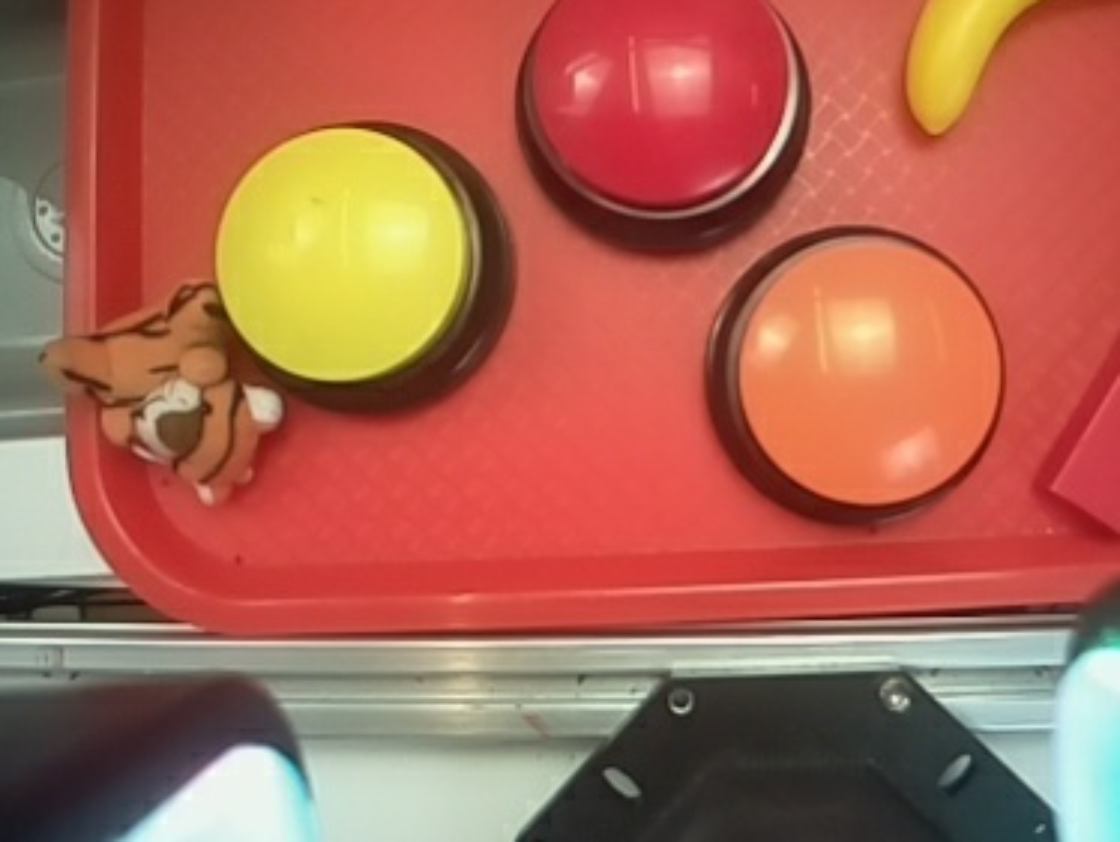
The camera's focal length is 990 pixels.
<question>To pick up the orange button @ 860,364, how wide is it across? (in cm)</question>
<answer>8.3 centimetres</answer>
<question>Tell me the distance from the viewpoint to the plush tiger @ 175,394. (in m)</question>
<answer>0.288 metres</answer>
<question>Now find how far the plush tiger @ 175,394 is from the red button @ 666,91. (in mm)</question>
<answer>169 millimetres</answer>
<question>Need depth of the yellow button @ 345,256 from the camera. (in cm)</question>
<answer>27.6 centimetres</answer>
